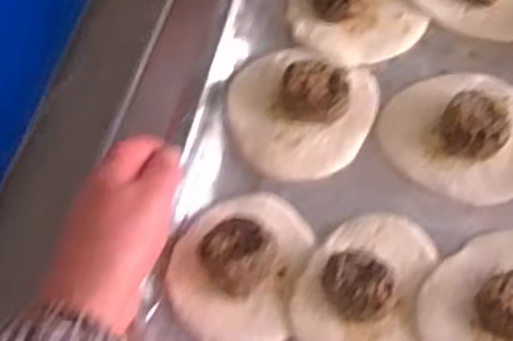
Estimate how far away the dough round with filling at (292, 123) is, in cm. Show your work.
Opposite edges: (223, 109), (379, 109)
Real span ≈ 9.5 cm
Span in pixels = 379 - 223 = 156 px
Focal length ≈ 750 px
Depth = focal length · real span / span in pixels = 750 · 9.5 / 156 = 45.7 cm
